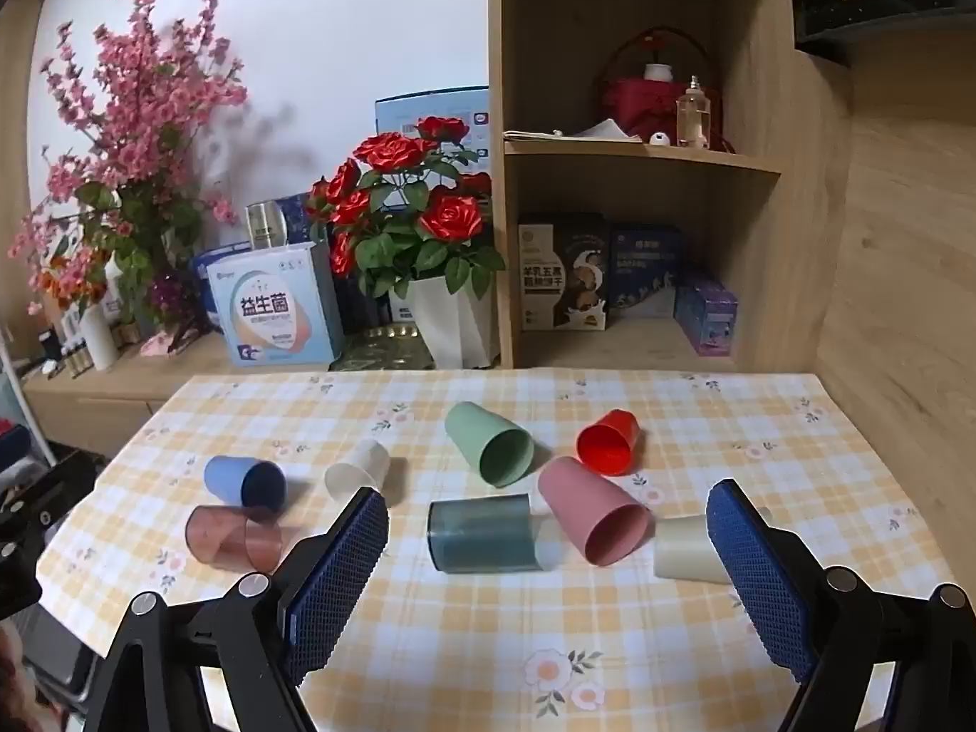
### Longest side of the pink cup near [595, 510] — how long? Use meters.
0.121m

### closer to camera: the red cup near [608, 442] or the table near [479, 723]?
the table

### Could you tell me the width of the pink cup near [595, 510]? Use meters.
0.065m

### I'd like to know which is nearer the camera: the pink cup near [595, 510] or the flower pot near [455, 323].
the pink cup

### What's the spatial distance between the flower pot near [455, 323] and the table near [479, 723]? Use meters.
0.559m

